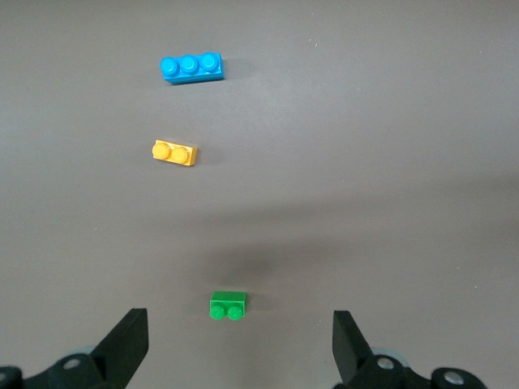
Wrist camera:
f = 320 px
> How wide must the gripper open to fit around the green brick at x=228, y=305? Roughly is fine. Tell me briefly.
Something like 5 centimetres.
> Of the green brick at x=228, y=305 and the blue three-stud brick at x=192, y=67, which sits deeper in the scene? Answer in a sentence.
The farther one is the green brick.
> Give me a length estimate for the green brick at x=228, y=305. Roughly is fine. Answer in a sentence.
It measures roughly 7 centimetres.
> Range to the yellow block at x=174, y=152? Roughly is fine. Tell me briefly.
51 centimetres, roughly.
